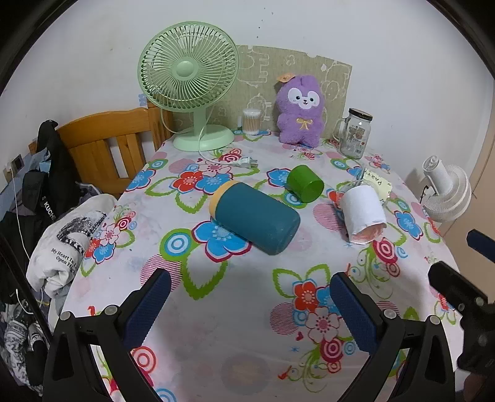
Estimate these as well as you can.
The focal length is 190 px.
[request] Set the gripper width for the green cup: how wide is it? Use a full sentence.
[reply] The real-world width of the green cup is close to 65 millimeters.
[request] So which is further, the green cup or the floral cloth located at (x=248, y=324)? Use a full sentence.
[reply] Of the green cup and the floral cloth located at (x=248, y=324), the one sitting further away is the green cup.
